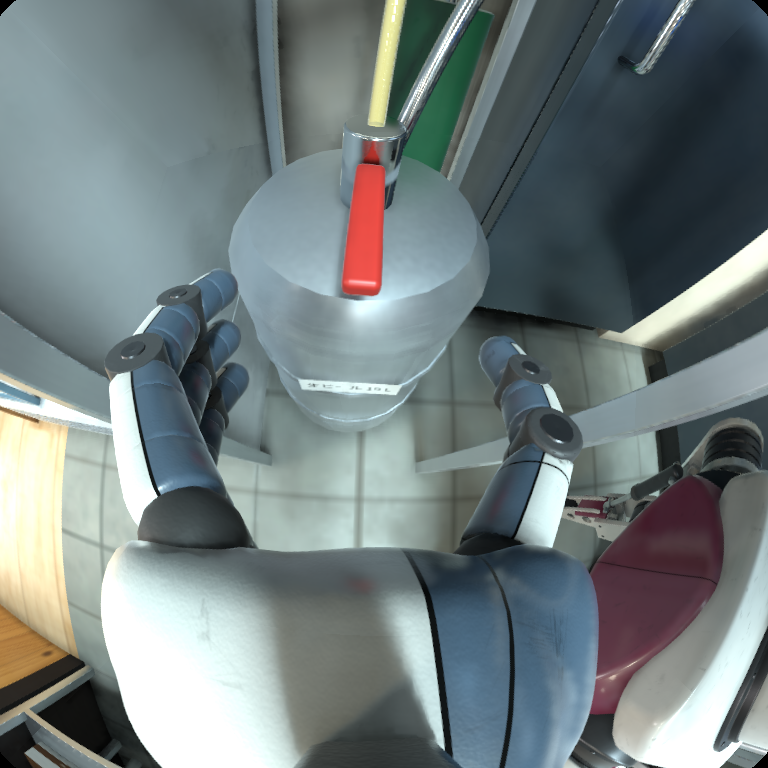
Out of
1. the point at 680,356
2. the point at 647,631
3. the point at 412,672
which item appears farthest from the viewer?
the point at 680,356

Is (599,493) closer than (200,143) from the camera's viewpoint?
No

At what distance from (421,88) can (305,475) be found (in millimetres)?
612

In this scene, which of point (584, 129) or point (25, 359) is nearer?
point (25, 359)

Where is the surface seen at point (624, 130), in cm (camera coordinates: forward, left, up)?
(21.1, -27.8, 29.3)

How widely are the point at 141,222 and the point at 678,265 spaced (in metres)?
0.786

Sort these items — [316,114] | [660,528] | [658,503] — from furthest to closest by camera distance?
1. [316,114]
2. [658,503]
3. [660,528]

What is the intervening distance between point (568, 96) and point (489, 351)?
328 mm

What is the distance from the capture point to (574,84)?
0.181 m

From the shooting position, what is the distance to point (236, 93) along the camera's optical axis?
0.240 m

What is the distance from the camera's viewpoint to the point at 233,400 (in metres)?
0.129

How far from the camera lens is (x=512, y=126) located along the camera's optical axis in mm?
320

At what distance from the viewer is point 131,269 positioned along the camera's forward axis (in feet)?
0.562

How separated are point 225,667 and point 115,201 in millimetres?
246

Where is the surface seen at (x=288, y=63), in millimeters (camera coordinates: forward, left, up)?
(279, 137, 459)

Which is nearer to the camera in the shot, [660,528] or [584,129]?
[660,528]

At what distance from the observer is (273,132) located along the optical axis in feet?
1.209

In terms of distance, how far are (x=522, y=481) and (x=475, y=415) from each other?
0.629 m

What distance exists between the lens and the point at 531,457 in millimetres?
81

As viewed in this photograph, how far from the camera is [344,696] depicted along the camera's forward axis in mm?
19

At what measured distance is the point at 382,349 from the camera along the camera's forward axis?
238mm

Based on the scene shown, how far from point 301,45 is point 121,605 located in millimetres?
550

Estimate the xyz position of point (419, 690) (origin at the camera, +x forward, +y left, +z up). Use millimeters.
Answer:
(20, -3, -28)
